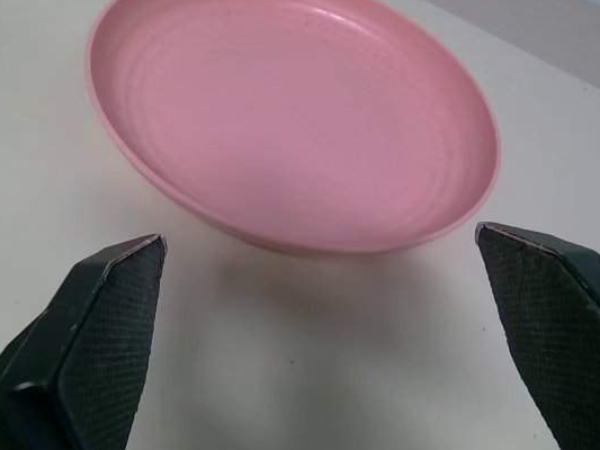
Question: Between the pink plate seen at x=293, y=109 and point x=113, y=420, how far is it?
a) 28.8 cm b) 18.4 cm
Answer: b

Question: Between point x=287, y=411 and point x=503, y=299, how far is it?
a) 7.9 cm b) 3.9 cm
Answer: a

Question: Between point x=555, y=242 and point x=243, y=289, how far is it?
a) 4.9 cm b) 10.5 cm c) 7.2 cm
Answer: b

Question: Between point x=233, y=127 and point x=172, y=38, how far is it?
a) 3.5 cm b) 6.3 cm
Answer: b

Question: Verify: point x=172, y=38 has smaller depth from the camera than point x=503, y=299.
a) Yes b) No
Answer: b

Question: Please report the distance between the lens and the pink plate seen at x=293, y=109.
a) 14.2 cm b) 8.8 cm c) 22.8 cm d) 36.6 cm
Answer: c

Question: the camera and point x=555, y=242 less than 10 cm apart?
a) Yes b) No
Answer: a

